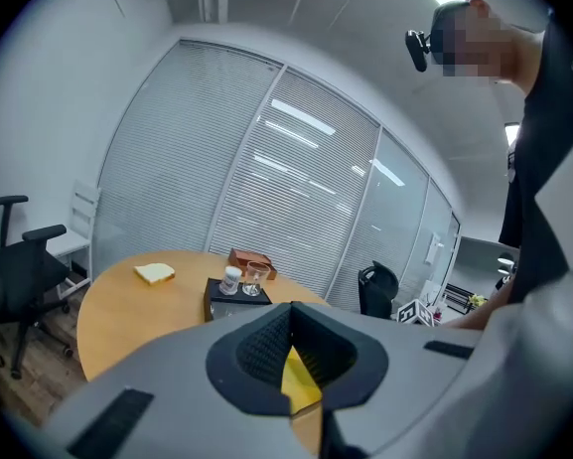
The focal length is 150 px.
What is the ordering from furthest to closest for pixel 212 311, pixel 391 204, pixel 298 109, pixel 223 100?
pixel 391 204, pixel 298 109, pixel 223 100, pixel 212 311

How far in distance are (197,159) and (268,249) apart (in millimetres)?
843

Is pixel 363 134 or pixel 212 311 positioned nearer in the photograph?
pixel 212 311

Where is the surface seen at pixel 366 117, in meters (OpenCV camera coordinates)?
(0.816, -1.128, 1.191)

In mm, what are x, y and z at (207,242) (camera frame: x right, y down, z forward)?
(-566, 98, 996)

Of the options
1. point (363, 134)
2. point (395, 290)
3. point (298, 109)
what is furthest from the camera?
point (363, 134)

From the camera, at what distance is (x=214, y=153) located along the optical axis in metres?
0.93

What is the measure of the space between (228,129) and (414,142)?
88.36 inches

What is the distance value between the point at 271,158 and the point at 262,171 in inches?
4.71

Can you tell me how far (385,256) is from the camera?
4.870 feet

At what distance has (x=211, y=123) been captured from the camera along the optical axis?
2.888 ft

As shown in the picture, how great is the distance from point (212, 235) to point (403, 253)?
208.0cm

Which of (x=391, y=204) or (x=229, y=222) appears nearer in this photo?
(x=229, y=222)

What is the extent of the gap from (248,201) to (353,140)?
1078 mm

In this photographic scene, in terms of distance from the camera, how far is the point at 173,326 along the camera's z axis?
29.5cm

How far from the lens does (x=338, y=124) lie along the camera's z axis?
3.679ft

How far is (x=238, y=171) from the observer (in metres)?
0.98

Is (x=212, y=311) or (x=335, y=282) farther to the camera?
(x=335, y=282)

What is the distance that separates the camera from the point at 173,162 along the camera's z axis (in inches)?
33.77

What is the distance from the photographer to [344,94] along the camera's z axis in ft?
3.51

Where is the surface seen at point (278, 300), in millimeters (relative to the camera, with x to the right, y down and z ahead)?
(-36, 327, 654)

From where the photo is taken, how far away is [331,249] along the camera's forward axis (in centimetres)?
127.2

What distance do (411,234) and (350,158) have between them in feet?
4.26
